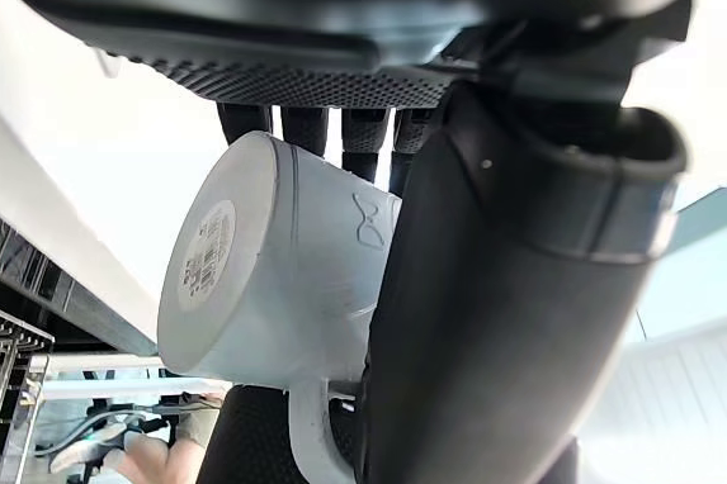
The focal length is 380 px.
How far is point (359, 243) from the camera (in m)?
0.09
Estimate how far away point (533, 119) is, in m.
0.04
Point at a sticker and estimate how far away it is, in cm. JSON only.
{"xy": [209, 247], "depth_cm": 10.2}
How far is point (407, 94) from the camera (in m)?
0.08
